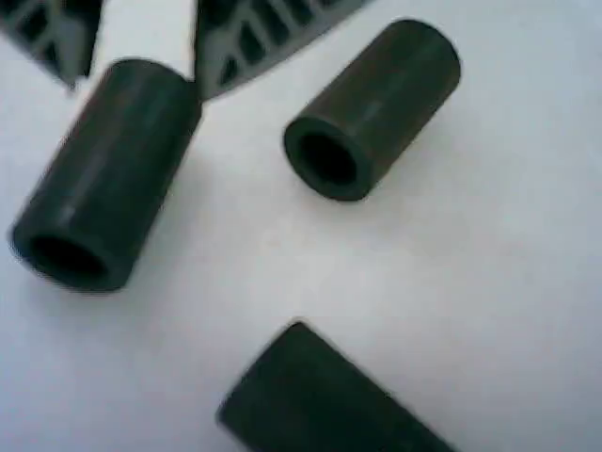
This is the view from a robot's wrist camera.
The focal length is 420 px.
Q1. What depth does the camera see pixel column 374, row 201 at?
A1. approx. 17.4 cm

